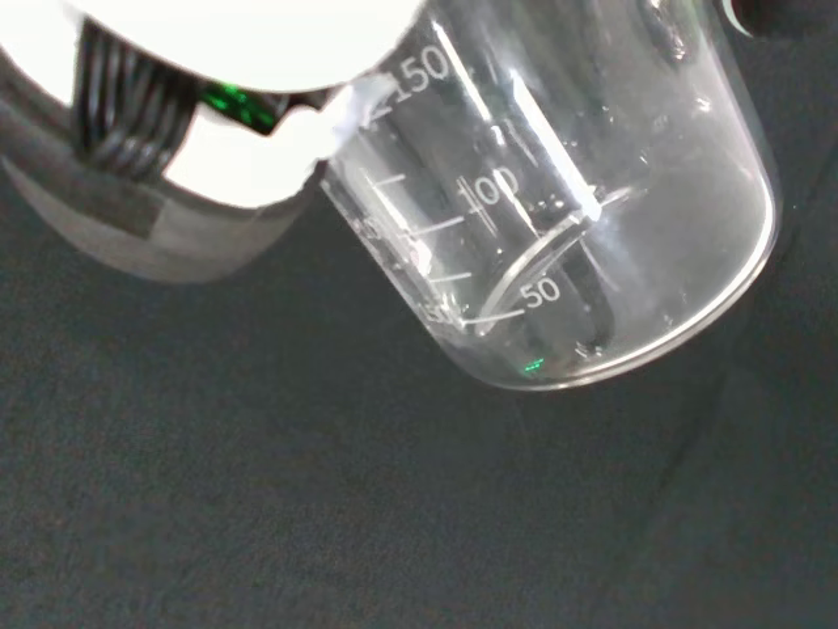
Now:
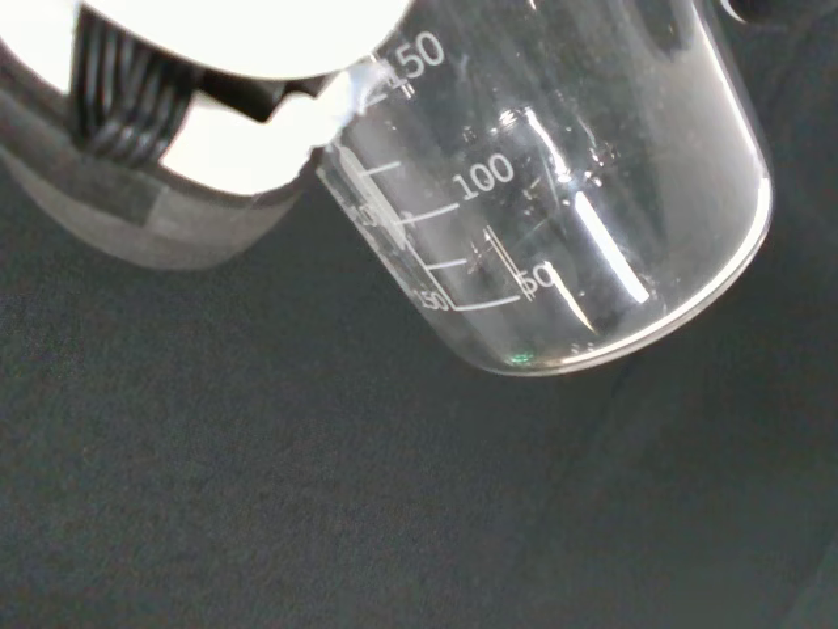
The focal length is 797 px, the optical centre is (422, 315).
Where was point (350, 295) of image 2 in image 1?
[356, 360]
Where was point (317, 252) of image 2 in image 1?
[320, 311]
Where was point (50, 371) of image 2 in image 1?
[23, 433]
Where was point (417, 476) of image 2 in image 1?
[435, 571]
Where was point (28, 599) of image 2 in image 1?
out of view
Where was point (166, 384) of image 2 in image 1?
[150, 452]
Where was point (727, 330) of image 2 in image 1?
[797, 415]
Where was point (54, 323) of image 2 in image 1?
[30, 380]
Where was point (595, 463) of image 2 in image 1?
[647, 565]
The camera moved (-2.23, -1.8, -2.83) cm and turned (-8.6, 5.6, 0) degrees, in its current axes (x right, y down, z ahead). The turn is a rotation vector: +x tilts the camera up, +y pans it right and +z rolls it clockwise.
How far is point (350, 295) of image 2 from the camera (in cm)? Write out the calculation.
Match in image 1: (356, 360)
Lens distortion: small
Without the rotation = (356, 360) rotated by (8.6, -5.6, 0) degrees = (276, 240)
Parallax in x = 276 - 350 = -74 px
Pixels from centre = 276 - 422 = -146 px
Depth = (focal length · move right - pixels from centre · move ahead) / parallax = (797 · (-2.23) - (-146) · (-2.83)) / (-74) = (-1777.31 - 413.18) / (-74) = -2190.49 / (-74) = 29.6 cm
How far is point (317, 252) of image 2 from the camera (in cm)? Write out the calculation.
Match in image 1: (320, 311)
Lens distortion: small
Without the rotation = (320, 311) rotated by (8.6, -5.6, 0) degrees = (238, 189)
Parallax in x = 238 - 317 = -79 px
Pixels from centre = 238 - 422 = -184 px
Depth = (focal length · move right - pixels from centre · move ahead) / parallax = (797 · (-2.23) - (-184) · (-2.83)) / (-79) = (-1777.31 - 520.72) / (-79) = -2298.03 / (-79) = 29.1 cm
